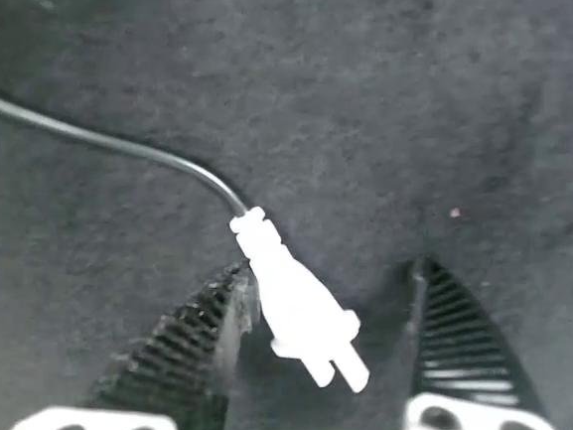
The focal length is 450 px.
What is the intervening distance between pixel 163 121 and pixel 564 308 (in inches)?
4.77

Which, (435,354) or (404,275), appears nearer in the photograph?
(435,354)

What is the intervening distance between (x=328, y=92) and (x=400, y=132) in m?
0.02

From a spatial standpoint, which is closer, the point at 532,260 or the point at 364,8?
the point at 364,8

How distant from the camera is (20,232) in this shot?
0.11m

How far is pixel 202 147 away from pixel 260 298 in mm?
45

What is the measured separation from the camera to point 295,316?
0.404 ft

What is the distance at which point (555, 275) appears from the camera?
125 millimetres

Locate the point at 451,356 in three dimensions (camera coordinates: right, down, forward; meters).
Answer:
(0.033, 0.028, 0.090)

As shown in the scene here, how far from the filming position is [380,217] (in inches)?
4.54

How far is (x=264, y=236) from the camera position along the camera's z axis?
0.382ft

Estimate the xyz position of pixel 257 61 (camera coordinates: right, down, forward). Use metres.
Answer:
(-0.006, -0.033, 0.098)

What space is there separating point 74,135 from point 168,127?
0.070 ft

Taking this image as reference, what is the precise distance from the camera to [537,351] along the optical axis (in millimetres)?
136

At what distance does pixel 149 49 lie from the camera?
97mm

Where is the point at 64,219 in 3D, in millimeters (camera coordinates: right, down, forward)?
(-55, 1, 113)

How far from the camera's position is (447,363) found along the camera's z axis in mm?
89

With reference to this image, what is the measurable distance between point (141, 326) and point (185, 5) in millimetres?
84

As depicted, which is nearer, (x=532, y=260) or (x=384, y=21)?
(x=384, y=21)

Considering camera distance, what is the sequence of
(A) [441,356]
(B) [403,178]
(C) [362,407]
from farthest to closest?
1. (C) [362,407]
2. (B) [403,178]
3. (A) [441,356]

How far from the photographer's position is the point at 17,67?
0.10 metres

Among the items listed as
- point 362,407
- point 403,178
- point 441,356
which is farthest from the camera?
point 362,407

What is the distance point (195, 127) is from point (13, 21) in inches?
1.65
